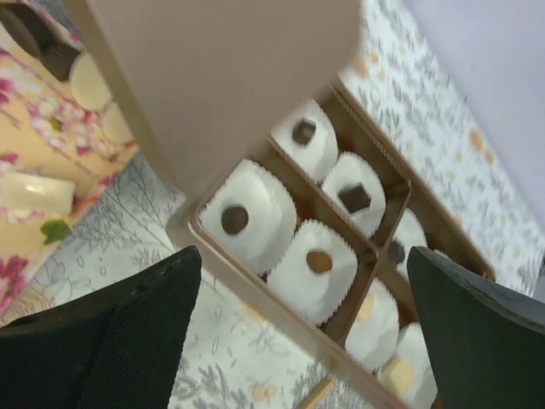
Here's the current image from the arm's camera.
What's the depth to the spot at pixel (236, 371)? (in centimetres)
29.2 cm

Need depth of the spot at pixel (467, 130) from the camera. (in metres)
0.553 m

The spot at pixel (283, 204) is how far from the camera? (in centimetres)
33.2 cm

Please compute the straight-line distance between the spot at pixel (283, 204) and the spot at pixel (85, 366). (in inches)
10.3 in

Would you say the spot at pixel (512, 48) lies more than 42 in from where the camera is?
nope

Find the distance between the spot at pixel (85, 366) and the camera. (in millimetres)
76 mm

